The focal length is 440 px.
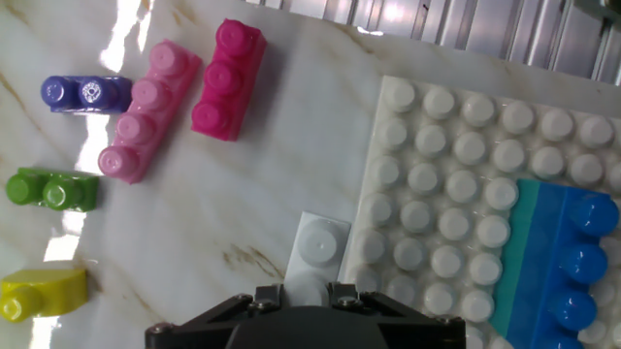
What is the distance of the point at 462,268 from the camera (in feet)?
1.189

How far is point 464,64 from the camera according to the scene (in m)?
0.387

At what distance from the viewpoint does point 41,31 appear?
15.47 inches

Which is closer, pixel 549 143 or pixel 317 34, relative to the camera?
pixel 549 143

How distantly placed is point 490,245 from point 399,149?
0.108m

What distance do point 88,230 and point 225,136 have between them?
16.3 centimetres

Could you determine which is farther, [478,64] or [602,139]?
[478,64]

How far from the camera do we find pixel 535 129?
14.01 inches

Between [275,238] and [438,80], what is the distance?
0.667 feet

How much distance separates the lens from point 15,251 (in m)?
0.405

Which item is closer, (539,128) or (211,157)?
(539,128)

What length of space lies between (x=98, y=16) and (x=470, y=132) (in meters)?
0.336

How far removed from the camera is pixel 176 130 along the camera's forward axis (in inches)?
15.57

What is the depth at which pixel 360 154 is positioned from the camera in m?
0.393

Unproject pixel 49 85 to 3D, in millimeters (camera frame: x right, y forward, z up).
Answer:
(-215, 358, 69)

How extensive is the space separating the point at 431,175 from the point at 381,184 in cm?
4.0

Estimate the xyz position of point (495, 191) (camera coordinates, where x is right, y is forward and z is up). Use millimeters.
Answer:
(148, 356, -17)

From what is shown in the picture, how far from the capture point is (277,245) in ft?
1.314

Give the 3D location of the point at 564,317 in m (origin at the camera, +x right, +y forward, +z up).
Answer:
(0.162, 0.285, -0.095)

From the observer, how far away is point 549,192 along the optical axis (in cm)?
31.9

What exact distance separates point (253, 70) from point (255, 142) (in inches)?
2.49
